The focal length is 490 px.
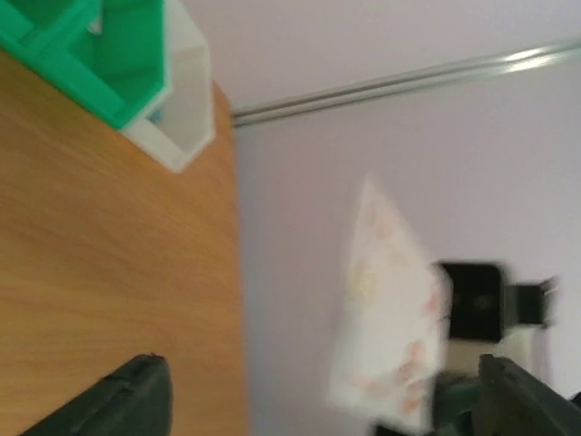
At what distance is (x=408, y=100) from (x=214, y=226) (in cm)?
43.4

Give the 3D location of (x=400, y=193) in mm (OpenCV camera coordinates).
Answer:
(194, -44, 862)

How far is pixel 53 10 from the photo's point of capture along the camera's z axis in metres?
0.39

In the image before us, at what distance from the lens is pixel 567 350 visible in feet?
2.35

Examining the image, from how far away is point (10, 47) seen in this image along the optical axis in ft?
1.25

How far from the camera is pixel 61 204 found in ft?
1.46

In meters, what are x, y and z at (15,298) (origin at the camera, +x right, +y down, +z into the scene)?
(-0.204, 0.059, 0.378)

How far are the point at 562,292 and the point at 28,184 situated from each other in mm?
730

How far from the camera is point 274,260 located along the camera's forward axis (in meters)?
0.88

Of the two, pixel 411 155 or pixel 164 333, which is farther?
pixel 411 155

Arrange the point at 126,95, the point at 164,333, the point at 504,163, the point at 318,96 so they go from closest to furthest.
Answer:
1. the point at 126,95
2. the point at 164,333
3. the point at 504,163
4. the point at 318,96

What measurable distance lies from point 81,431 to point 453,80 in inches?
36.65

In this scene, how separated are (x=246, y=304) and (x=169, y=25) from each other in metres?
0.47

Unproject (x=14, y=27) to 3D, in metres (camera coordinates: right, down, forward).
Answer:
(-0.202, -0.140, 0.369)

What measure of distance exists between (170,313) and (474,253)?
490 mm

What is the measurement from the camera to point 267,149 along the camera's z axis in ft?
3.15

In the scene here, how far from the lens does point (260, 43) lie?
0.81m

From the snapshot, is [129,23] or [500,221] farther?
[500,221]

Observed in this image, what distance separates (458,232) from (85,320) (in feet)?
1.95

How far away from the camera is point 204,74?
2.077ft

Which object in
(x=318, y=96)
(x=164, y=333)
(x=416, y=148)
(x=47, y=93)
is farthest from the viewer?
(x=318, y=96)

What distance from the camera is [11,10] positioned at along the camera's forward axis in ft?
1.18

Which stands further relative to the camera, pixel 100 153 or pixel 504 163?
pixel 504 163
